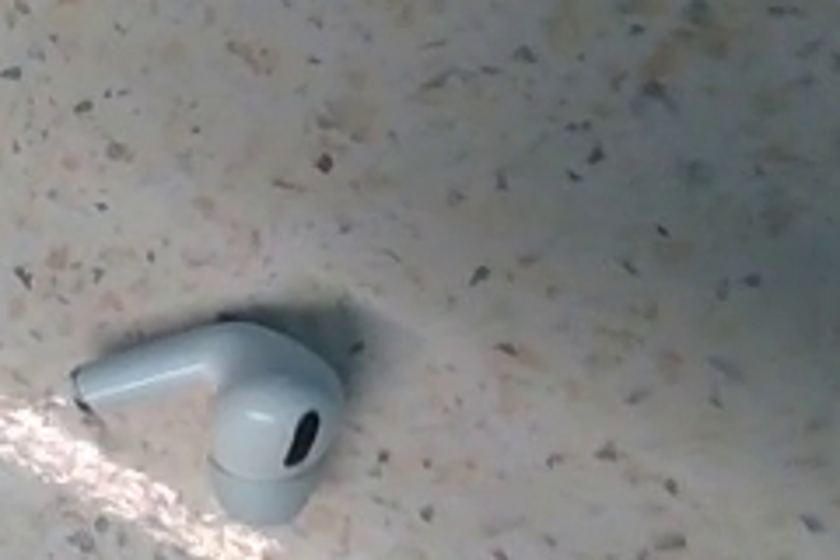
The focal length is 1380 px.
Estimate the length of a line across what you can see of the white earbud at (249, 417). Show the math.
Physical size ≈ 2.6 cm
Edges: (149, 344), (321, 470)
Apparent size = √((321 − 149)² + (470 − 344)²) = 213 px
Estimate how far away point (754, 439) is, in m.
0.153
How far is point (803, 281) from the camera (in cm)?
15.0
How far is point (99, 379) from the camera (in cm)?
16.4
